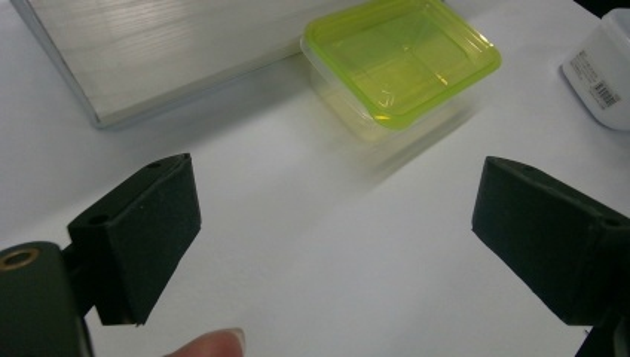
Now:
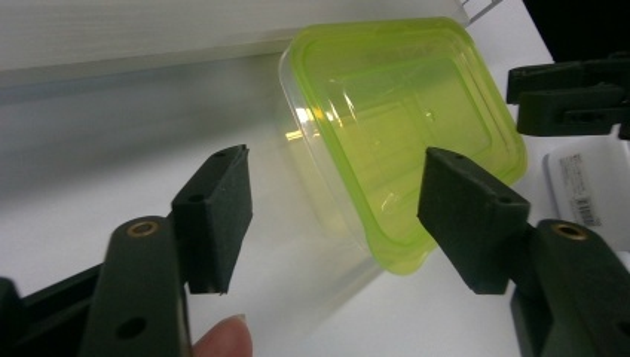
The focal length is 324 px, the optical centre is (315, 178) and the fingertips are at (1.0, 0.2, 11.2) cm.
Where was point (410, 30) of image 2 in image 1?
[384, 5]
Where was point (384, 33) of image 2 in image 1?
[364, 11]
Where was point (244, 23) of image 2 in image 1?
[280, 37]
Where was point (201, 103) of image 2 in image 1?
[266, 87]
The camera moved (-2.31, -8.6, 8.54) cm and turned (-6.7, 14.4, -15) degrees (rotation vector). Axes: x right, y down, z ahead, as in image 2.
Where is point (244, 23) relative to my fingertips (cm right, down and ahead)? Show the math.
Match in image 1: (280, 37)
Lens distortion: small
Corrected for the turn = (280, 37) rotated by (6.7, -14.4, 15) degrees = (238, -35)
Parallax in y = -35 - 23 = -58 px
Pixels from centre = -35 - 178 = -213 px
Depth = (focal length * move down - pixels from centre * move ahead) / parallax = (324 * (-8.6) - (-213) * 8.54) / (-58) = (-2786.4 - (-1819.02)) / (-58) = -967.38 / (-58) = 16.7 cm
Right of the camera = (x - centre x) * depth / focal length = (244 - 315) * 16.7 / 324 = -3.7 cm
Down from the camera = (y - centre y) * depth / focal length = (23 - 178) * 16.7 / 324 = -8.0 cm
From the fingertips = (right, down, depth) - fingertips = (-3.7, -8.0, 16.7) - (1.0, 0.2, 11.2) = (-4.7, -8.2, 5.5) cm
Between the fingers? no
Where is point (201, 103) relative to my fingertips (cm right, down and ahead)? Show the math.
Match in image 1: (266, 87)
Lens distortion: small
Corrected for the turn = (266, 87) rotated by (6.7, -14.4, 15) degrees = (209, 15)
Parallax in y = 15 - 103 = -88 px
Pixels from centre = 15 - 178 = -163 px
Depth = (focal length * move down - pixels from centre * move ahead) / parallax = (324 * (-8.6) - (-163) * 8.54) / (-88) = (-2786.4 - (-1392.02)) / (-88) = -1394.38 / (-88) = 15.8 cm
Right of the camera = (x - centre x) * depth / focal length = (201 - 315) * 15.8 / 324 = -5.6 cm
Down from the camera = (y - centre y) * depth / focal length = (103 - 178) * 15.8 / 324 = -3.7 cm
From the fingertips = (right, down, depth) - fingertips = (-5.6, -3.7, 15.8) - (1.0, 0.2, 11.2) = (-6.6, -3.9, 4.6) cm
Between the fingers? no
